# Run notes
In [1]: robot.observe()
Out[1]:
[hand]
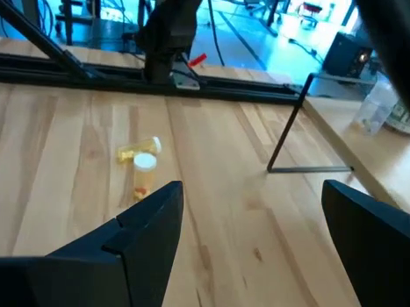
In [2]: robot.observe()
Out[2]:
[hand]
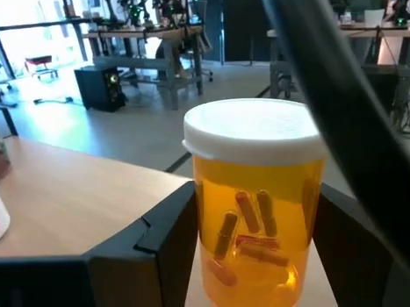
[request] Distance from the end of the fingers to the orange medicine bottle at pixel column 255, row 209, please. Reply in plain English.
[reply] From the fingertips, the distance to the orange medicine bottle at pixel column 255, row 209 comes to 0.032 meters.
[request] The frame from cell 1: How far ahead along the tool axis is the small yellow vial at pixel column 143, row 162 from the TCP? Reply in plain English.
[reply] Along where the gripper points, the separation between its tips and the small yellow vial at pixel column 143, row 162 is 0.218 meters.
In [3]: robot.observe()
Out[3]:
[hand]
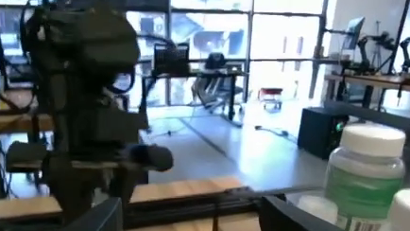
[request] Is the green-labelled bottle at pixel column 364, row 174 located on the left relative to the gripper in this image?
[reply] No
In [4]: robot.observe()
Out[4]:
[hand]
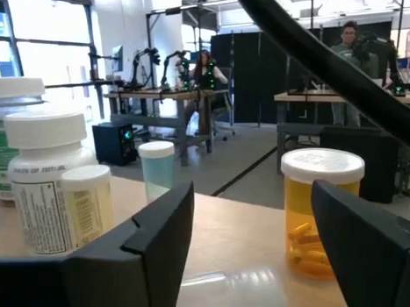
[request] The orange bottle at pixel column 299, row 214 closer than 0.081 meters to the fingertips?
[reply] Yes
